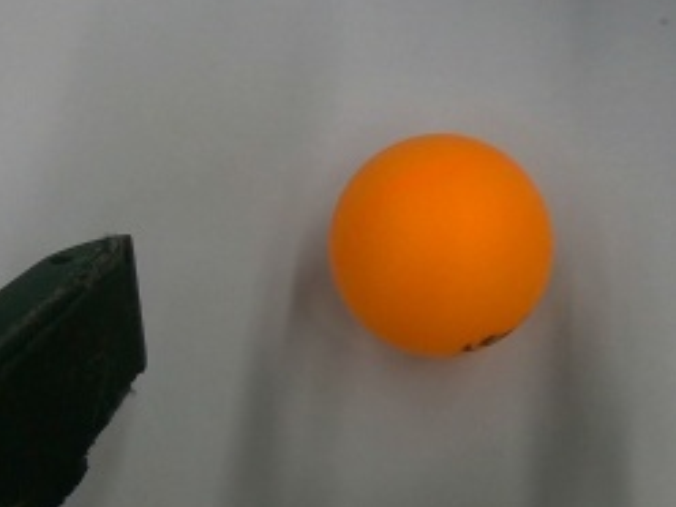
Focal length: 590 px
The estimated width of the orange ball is 38 mm.
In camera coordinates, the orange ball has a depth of 93 mm.
